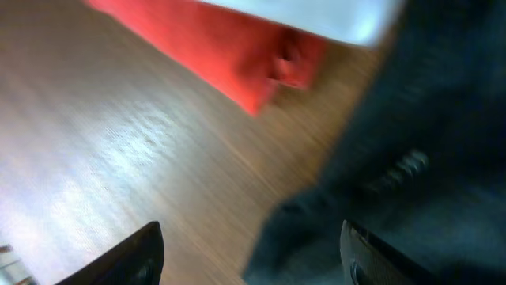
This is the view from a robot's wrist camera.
Are the gripper fingertips closer than 6 centimeters to the navy garment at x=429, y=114? Format: JSON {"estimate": false}
Would the red cloth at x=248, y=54 remain out ahead of the end effector after it moves 11 centimeters forward? Format: JSON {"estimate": false}
Q: in the gripper's frame, how should the end effector translate to align with the red cloth in cm? Format: JSON Positive means right and up. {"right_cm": -0.2, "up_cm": 5.7}
